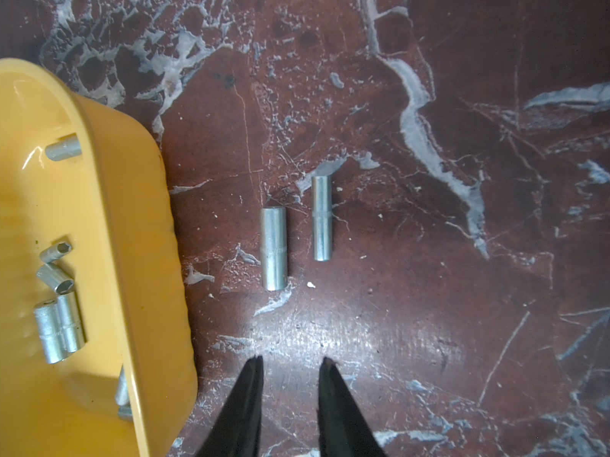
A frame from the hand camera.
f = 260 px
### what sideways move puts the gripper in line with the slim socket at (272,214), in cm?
Left: 1.1 centimetres

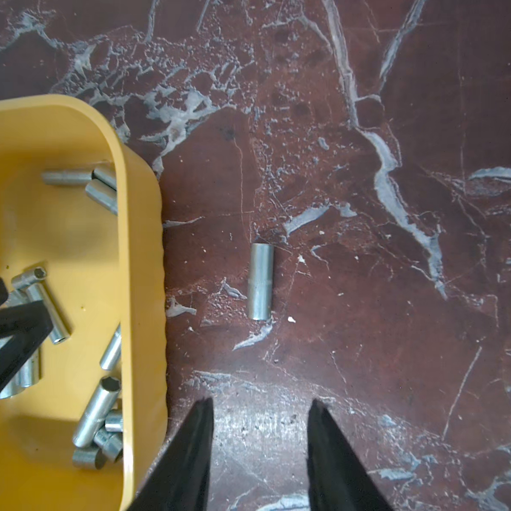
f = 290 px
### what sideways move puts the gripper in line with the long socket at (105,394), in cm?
Left: 10.9 centimetres

